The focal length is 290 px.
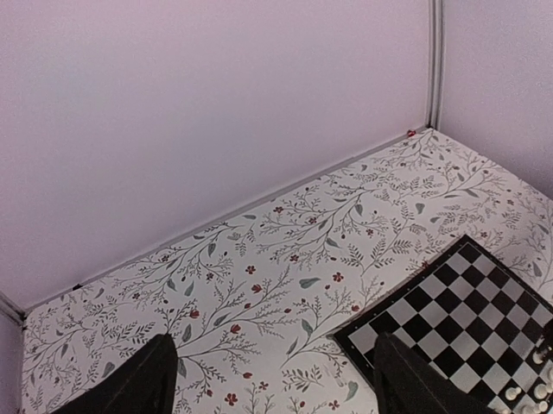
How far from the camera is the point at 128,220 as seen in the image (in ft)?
1.678

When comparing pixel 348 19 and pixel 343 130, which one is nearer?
pixel 348 19

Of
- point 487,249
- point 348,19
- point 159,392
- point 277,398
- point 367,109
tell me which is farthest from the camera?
point 367,109

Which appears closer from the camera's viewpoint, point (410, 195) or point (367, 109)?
point (410, 195)

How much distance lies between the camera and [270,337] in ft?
1.242

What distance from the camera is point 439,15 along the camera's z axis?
54.6 cm

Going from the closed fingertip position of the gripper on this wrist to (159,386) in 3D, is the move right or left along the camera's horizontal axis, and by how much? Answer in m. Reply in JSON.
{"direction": "left", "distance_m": 0.038}

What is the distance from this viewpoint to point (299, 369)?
336 millimetres

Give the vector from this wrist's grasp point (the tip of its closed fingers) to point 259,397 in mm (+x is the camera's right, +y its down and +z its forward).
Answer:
(-18, 192, 221)

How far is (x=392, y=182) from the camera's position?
1.889 ft

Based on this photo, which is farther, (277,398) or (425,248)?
(425,248)

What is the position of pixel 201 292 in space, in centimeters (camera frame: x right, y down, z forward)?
(-11.7, 14.6, 45.5)

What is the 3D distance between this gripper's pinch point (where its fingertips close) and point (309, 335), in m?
0.310

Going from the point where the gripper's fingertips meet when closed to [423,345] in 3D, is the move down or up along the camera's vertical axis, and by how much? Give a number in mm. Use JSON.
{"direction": "down", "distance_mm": 127}

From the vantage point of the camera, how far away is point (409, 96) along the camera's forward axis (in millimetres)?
671

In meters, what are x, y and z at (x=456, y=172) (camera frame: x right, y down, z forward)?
(0.402, -0.068, 0.563)

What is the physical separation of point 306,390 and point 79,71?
1.779 feet

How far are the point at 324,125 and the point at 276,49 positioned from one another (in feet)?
0.654

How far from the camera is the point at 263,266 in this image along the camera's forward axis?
476 millimetres

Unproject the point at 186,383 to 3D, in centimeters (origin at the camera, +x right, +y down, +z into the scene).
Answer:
(-12.0, 24.7, 33.9)

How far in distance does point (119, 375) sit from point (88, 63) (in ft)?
1.467

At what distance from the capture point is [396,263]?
429 millimetres

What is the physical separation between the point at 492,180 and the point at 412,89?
1.015 feet

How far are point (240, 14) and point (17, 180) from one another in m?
0.468

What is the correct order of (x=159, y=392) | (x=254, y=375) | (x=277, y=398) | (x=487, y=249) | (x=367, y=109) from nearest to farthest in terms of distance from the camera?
(x=159, y=392) < (x=277, y=398) < (x=254, y=375) < (x=487, y=249) < (x=367, y=109)

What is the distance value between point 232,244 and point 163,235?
15.2cm

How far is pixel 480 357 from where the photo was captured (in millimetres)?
271
